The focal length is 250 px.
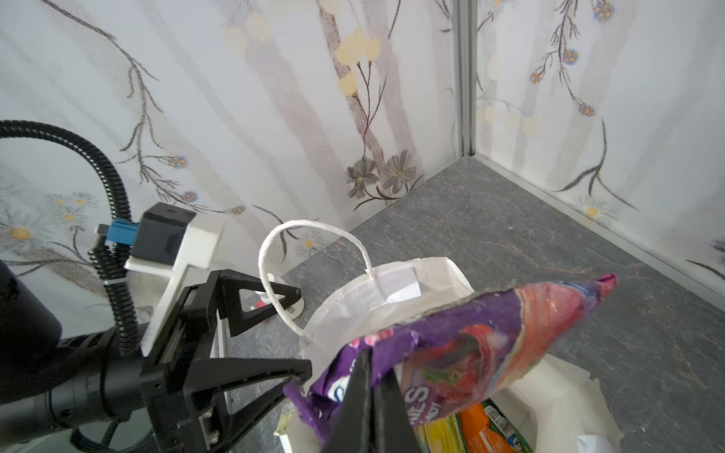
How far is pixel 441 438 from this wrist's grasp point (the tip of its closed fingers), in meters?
0.234

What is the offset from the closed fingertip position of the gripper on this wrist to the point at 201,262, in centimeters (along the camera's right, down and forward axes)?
(-12.0, -2.0, 8.6)

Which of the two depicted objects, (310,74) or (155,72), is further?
(310,74)

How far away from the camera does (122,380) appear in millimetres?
172

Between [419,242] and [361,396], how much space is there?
492mm

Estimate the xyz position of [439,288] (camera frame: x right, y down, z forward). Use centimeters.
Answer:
(6.3, 6.3, 24.2)

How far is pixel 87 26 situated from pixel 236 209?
29.5cm

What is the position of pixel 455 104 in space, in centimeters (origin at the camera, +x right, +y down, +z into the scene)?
(20.3, -25.6, 62.3)

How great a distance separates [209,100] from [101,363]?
1.166 ft

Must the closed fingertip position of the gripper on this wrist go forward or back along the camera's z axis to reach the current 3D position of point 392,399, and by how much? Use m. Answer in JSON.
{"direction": "back", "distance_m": 0.023}

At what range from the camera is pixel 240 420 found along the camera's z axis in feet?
0.586

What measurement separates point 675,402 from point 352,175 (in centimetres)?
59.0

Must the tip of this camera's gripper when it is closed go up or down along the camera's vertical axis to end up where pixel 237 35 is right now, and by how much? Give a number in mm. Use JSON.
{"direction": "up", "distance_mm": 300}

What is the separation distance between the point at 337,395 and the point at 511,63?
0.588m

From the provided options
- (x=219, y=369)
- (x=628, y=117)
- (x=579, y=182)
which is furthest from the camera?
(x=579, y=182)

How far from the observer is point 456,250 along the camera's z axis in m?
0.518

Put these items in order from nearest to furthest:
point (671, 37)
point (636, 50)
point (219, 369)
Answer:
1. point (219, 369)
2. point (671, 37)
3. point (636, 50)

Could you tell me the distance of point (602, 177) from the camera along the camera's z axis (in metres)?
0.448

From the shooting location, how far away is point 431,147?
66.8 cm

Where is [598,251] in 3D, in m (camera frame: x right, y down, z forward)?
(0.386, 0.054, 0.438)

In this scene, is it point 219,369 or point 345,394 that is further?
point 219,369

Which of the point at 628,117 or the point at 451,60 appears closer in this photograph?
the point at 628,117

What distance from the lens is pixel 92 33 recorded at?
311mm

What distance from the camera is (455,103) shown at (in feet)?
2.038

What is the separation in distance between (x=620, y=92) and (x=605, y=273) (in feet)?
0.849

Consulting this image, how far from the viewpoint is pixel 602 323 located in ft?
1.235

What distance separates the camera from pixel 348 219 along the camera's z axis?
67.0 centimetres
